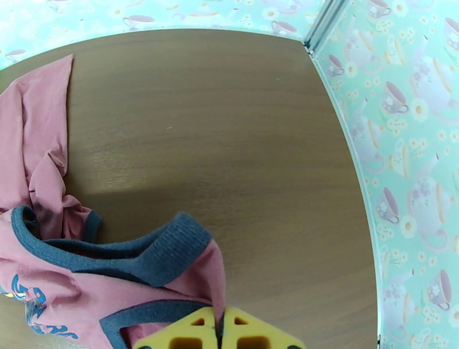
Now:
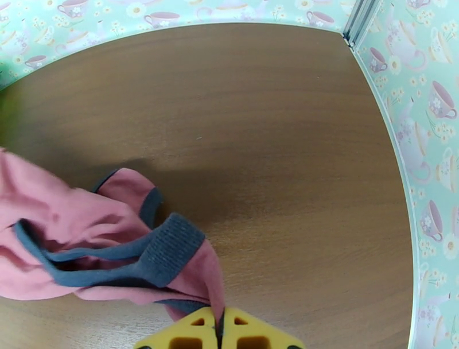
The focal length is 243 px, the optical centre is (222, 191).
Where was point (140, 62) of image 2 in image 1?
[117, 60]
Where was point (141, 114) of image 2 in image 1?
[117, 106]
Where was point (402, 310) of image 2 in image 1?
[366, 286]
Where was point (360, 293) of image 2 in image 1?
[323, 268]
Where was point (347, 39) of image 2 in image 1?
[307, 47]
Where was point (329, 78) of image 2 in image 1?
[288, 80]
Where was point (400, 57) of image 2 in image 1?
[357, 63]
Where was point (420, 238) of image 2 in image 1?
[377, 223]
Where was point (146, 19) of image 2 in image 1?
[124, 21]
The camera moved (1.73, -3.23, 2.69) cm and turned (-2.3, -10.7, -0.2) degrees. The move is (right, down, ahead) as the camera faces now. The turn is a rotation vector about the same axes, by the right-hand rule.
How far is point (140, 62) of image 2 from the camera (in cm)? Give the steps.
Same point in image 1: (117, 60)
Lens distortion: too large to triangulate
Estimated depth ≈ 32.8 cm
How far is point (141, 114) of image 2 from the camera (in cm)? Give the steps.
Same point in image 1: (117, 106)
Lens distortion: too large to triangulate
Estimated depth ≈ 30.0 cm
